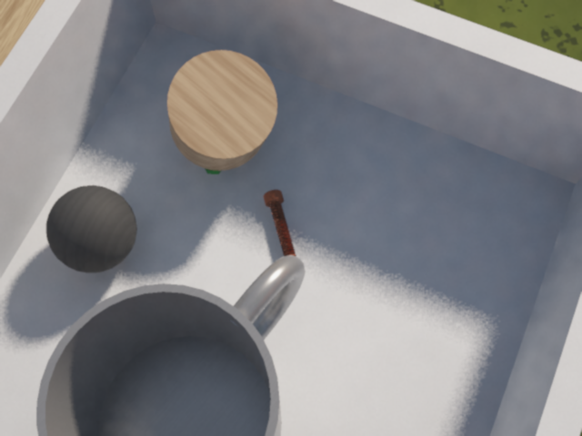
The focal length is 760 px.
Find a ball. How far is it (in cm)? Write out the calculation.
Position in the image: (91, 229)
Edge pixels: (45, 229), (136, 229)
Span in pixels = 136 - 45 = 91 px
True span ≈ 3.9 cm
Distance from the camera = focal length * true span / span in pixels = 760 * 3.9 / 91 = 32.6 cm
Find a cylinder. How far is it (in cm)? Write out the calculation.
Position in the image: (221, 109)
Edge pixels: (222, 50), (222, 170)
Span in pixels = 170 - 50 = 120 px
True span ≈ 5.6 cm
Distance from the camera = focal length * true span / span in pixels = 760 * 5.6 / 120 = 35.5 cm
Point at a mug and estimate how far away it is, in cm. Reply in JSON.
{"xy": [171, 362], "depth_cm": 33.7}
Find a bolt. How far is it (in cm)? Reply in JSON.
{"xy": [279, 220], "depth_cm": 35.8}
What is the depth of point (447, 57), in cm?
32.6
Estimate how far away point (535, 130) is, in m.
0.347
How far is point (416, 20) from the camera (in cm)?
32.1
